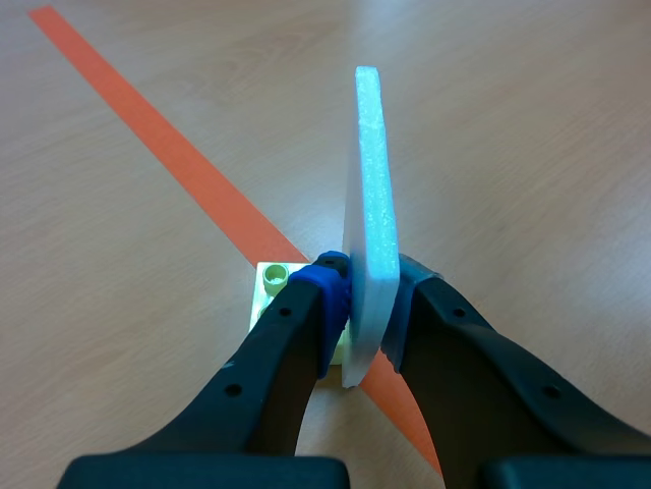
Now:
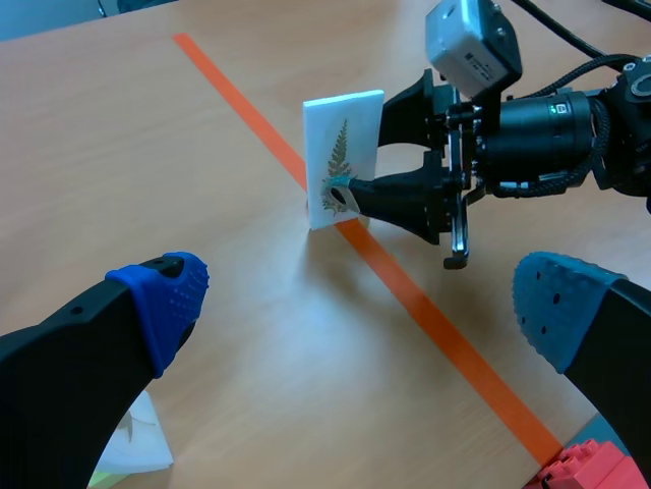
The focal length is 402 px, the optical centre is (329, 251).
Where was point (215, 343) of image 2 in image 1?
out of view
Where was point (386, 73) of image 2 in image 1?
[375, 44]
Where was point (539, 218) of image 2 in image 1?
out of view
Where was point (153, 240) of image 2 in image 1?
out of view
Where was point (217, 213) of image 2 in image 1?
[61, 364]
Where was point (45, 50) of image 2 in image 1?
out of view
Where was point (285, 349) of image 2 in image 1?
out of view
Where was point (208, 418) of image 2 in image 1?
out of view
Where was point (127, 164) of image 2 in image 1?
out of view
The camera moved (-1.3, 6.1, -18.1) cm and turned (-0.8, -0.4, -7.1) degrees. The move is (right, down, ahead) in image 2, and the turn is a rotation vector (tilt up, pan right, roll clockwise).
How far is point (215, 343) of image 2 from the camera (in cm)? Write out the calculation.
Same point in image 1: out of view, so can't triangulate
Estimated depth ≈ 27.3 cm
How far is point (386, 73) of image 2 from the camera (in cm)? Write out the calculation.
Same point in image 1: (375, 44)
Lens distortion: small
With the camera's turn undone = (375, 44) rotated by (0.8, 0.4, 7.1) degrees = (404, 44)
Disparity in y = 44 − 73 = -29 px
Pixels from centre = 44 − 251 = -207 px
Depth = (focal length × move down − pixels from centre × move ahead) ÷ disparity = (402 × 6.1 − (-207) × (-18.1)) ÷ (-29) = (2452.2 − 3746.7) ÷ (-29) = -1294.5 ÷ (-29) = 44.6 cm
